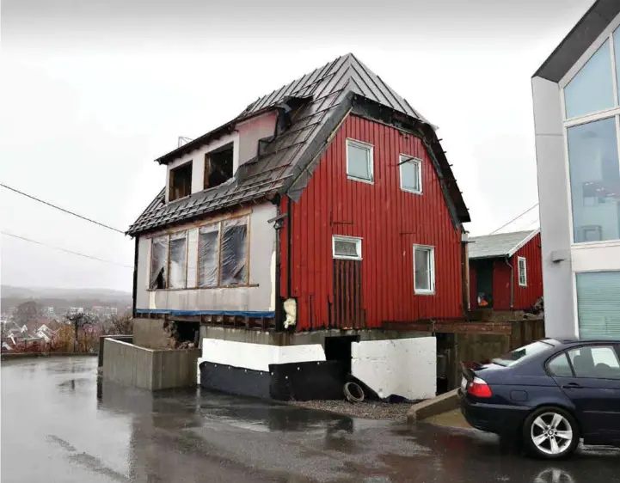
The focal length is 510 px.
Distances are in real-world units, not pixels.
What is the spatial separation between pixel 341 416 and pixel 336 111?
7655mm

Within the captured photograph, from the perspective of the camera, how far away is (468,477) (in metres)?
5.91

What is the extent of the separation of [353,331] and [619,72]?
805 centimetres

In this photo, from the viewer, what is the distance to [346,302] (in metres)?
12.9

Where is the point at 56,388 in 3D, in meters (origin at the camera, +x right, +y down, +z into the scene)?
(-6.86, 3.99, 13.69)

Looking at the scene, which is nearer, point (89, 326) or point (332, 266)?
point (332, 266)

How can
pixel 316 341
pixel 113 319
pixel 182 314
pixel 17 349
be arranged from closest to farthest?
1. pixel 316 341
2. pixel 182 314
3. pixel 17 349
4. pixel 113 319

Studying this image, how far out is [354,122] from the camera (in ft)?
45.7

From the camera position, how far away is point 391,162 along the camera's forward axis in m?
14.9

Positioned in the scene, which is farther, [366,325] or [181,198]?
[181,198]

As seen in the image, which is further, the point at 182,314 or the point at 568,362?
the point at 182,314

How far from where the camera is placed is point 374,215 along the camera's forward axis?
14.0m

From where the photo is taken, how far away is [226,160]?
1617cm

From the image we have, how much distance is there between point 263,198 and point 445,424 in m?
6.46

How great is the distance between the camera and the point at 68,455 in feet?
23.5

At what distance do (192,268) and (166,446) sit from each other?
813 centimetres

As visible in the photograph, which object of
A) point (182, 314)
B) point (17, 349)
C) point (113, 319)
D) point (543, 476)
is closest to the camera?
point (543, 476)

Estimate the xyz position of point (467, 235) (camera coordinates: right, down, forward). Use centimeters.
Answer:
(532, -19, 1709)

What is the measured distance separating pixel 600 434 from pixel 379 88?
1190 centimetres

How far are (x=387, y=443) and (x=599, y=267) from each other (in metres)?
5.50

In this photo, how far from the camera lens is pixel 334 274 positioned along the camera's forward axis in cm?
1275

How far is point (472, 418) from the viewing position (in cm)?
676

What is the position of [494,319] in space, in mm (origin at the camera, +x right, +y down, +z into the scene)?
(6737, 2836, 18438)
